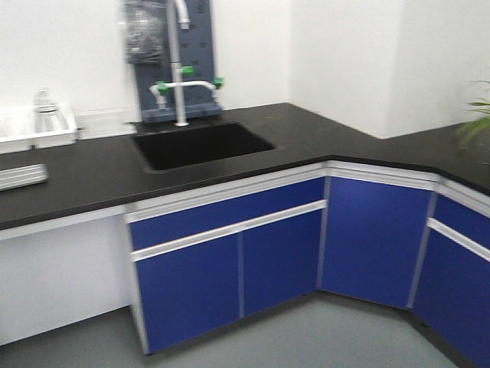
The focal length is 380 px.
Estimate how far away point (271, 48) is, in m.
1.96
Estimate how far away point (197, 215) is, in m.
1.29
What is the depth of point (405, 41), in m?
1.44
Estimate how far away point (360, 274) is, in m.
1.64
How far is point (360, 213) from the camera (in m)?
1.52
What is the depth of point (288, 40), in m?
1.97
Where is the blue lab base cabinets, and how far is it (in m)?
(416, 244), 1.510 m
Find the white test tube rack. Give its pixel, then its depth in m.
(11, 178), 1.211 m
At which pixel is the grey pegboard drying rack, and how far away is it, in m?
(197, 50), 1.765 m
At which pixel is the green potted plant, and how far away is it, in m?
(472, 133), 1.423 m
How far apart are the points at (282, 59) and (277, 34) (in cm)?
12.8
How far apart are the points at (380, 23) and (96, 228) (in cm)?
138.9
